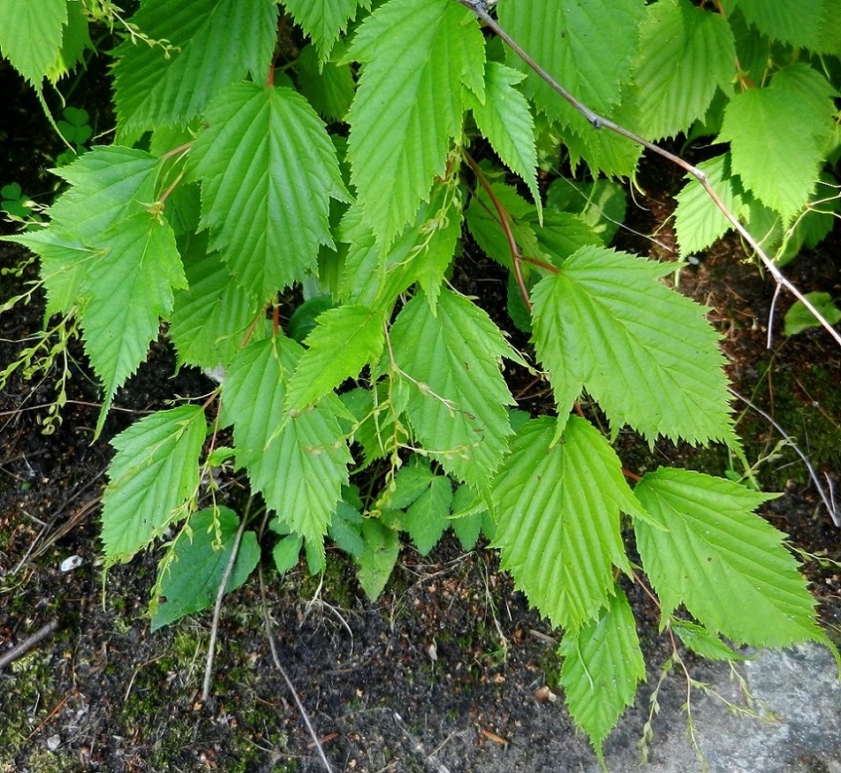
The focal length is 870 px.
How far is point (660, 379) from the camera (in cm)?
29.4
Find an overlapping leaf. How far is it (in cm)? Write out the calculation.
Pixel: (562, 519)
Endpoints: (555, 420), (571, 630)
Size in pixels = √((571 - 555)² + (630 - 420)²) = 211 px
Actual size ≈ 7.5 cm
Depth = focal length · actual size / size in pixels = 870 · 7.5 / 211 = 30.9 cm
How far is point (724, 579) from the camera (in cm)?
31.7
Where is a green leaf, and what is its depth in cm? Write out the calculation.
Pixel: (128, 299)
Endpoints: (96, 433), (151, 214)
Size in pixels = √((151 - 96)² + (433 - 214)²) = 226 px
Actual size ≈ 7.5 cm
Depth = focal length · actual size / size in pixels = 870 · 7.5 / 226 = 28.9 cm
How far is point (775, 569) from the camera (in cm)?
31.4
